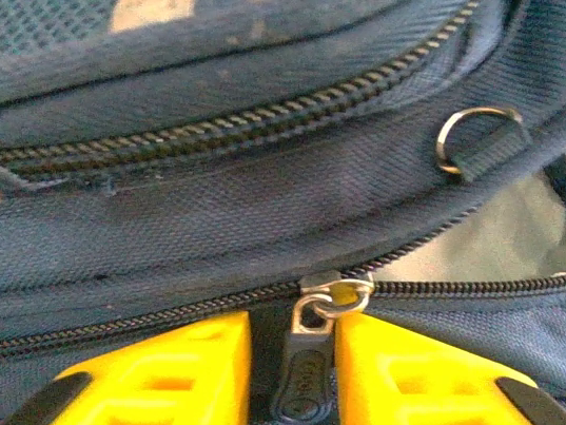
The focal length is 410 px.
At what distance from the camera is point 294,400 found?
0.09m

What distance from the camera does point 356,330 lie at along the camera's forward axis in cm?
8.0

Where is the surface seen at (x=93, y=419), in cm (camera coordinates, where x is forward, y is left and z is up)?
(5.7, 2.6, -2.8)

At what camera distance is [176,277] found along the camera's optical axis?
8.8 centimetres

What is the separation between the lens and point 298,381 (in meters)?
0.09

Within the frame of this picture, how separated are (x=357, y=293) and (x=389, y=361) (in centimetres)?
2.2

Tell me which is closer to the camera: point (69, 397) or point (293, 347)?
point (69, 397)

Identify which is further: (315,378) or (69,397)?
(315,378)

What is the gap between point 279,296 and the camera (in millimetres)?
95

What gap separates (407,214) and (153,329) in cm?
6.2

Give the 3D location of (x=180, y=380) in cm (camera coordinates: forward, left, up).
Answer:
(7.3, 1.8, -2.9)

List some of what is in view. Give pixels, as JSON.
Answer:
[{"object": "metal ring", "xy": [470, 138]}]

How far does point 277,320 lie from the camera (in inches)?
3.80

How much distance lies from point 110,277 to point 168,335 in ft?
0.06

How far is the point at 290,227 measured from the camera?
0.09 m

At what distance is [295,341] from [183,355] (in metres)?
0.03

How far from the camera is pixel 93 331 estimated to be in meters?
0.09
